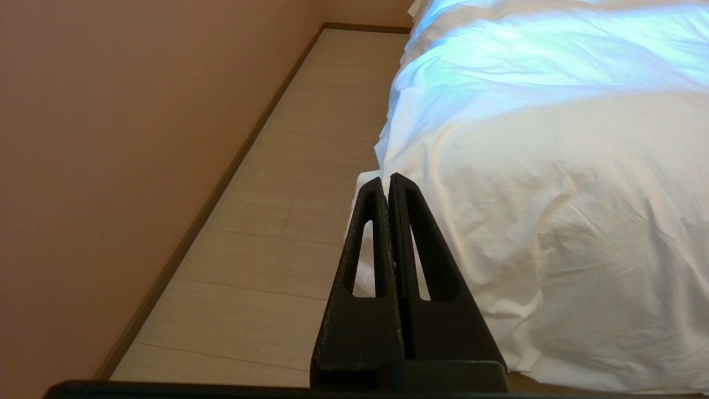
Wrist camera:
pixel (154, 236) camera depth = 98.1 cm
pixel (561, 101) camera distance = 60.1 cm
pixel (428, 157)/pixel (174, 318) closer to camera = pixel (428, 157)
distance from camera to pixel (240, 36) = 134.7 cm
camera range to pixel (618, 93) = 61.5 cm
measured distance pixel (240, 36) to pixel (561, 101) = 116.9 cm
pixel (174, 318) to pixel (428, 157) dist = 83.1 cm
